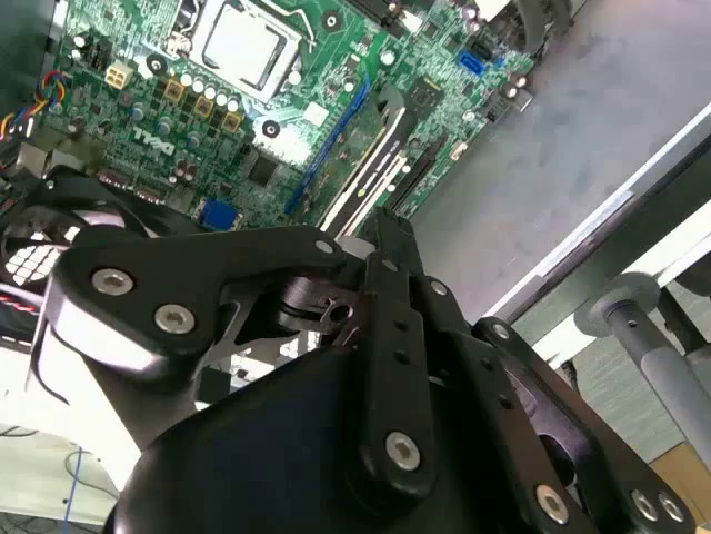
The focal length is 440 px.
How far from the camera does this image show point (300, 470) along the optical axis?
0.06m

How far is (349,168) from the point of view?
241 mm

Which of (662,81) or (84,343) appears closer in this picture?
(84,343)

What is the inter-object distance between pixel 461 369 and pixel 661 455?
302.6 cm

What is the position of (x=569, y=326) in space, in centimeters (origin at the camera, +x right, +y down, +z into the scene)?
(21.8, 6.3, 44.3)

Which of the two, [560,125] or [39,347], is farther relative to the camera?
[560,125]

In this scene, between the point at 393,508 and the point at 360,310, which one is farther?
the point at 360,310

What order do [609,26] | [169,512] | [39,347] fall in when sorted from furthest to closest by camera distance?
[609,26] > [39,347] > [169,512]

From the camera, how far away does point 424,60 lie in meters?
0.27

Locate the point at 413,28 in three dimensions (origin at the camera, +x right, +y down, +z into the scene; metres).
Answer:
(0.034, -0.137, 0.253)

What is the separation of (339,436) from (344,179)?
18.3cm

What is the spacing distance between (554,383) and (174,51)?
0.26 metres

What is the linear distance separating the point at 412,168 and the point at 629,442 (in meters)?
2.60

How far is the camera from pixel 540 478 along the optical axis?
7.0 centimetres

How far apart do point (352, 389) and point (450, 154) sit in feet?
0.84

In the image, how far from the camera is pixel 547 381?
106 mm

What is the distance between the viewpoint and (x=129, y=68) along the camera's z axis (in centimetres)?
25.8

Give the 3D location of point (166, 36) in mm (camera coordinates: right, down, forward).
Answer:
(-108, -130, 248)

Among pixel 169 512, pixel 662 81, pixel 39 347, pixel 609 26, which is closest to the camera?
pixel 169 512

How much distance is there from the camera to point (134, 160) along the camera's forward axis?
29.3 centimetres

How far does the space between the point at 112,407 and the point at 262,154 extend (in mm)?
252

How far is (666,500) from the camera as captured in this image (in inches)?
3.27

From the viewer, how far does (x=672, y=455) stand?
2404 millimetres
